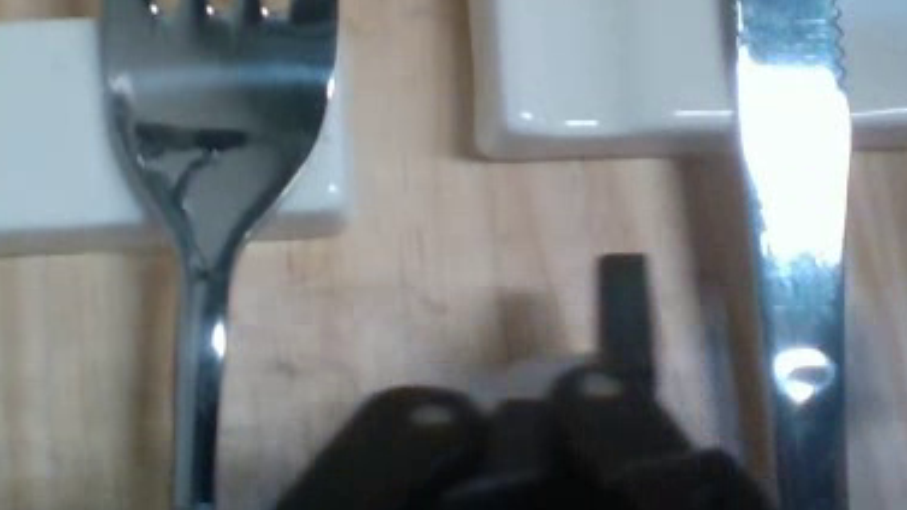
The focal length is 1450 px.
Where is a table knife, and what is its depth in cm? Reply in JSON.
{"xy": [787, 68], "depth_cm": 22.2}
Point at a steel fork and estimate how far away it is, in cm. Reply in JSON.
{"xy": [210, 49], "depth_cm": 20.4}
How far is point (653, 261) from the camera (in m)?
0.229
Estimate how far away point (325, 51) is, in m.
0.205
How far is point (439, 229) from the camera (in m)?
0.225
